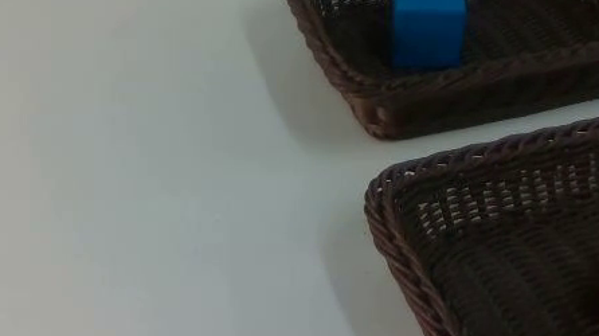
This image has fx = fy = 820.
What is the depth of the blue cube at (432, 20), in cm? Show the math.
Actual size: about 5.2 cm
Endpoints: (391, 20), (465, 20)
Apparent size = 465 - 391 = 74 px
Distance from the camera = focal length * actual size / apparent size = 820 * 5.2 / 74 = 57.6 cm
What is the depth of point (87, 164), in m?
0.575
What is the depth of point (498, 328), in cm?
46.8
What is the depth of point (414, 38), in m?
0.598
